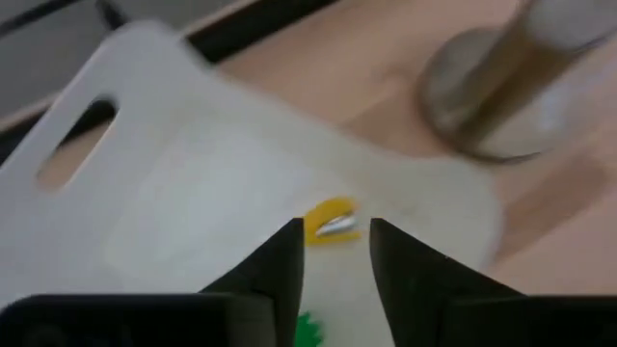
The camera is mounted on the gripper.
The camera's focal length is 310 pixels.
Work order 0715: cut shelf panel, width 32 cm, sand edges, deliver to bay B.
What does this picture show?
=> A black gripper is over a white cutting board holding a small yellow and silver object and a bit of something green, with a metal cylinder standing nearby on a light wooden surface.
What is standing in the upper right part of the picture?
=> It is a shiny metal cylinder with a wider round base.
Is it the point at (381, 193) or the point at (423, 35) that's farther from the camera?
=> the point at (423, 35)
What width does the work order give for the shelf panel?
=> The work order gives a width of 32 cm.
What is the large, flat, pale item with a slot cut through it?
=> A white cutting board
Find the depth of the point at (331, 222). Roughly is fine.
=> 20 centimetres
